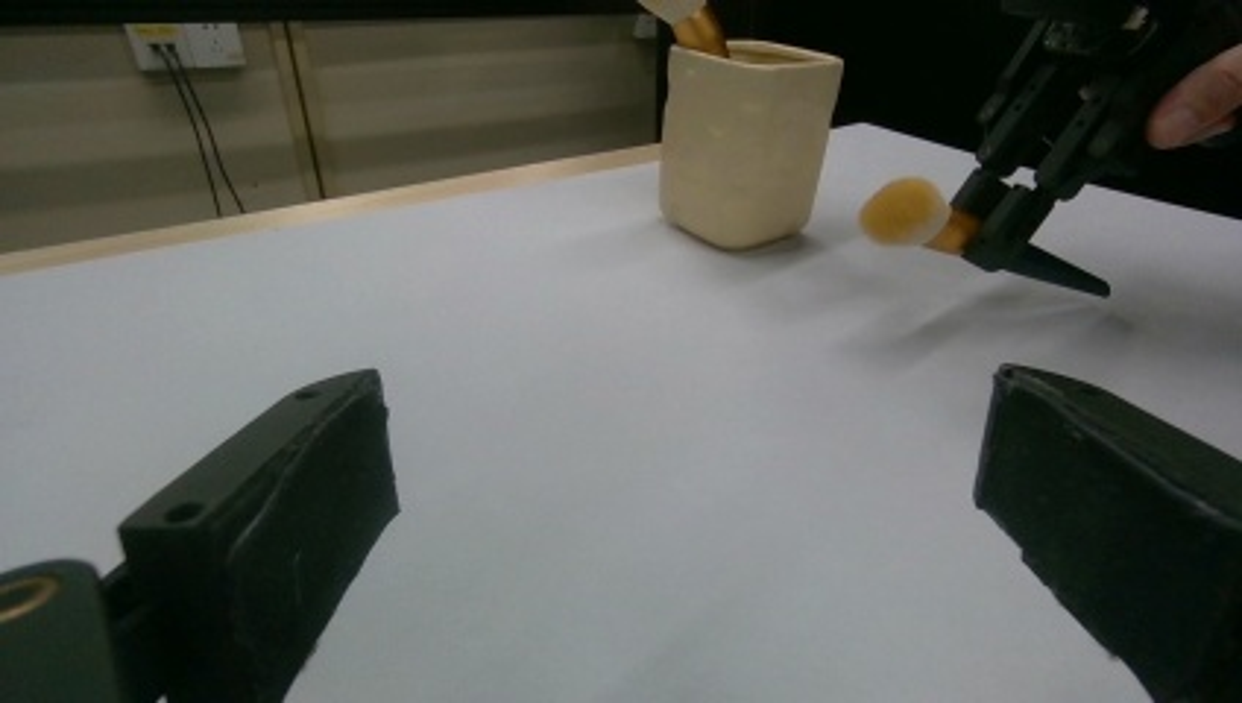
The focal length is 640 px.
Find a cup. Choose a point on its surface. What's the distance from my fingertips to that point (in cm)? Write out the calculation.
Where the fingertips would meet: at (676, 394), depth ≈ 11.4 cm
Cup: at (748, 139), depth ≈ 35.1 cm
Forward = object depth - fingertip depth = 35.1 - 11.4 = 23.7 cm
Right of the fingertips ≈ 6.0 cm
Down from the fingertips ≈ -12.5 cm
Total distance = √(forward² + right² + down²) = √(23.7² + 6.0² + (-12.5)²) = 27.5 cm
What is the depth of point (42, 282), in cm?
32.1
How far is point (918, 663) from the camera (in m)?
0.173
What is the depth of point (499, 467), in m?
0.229
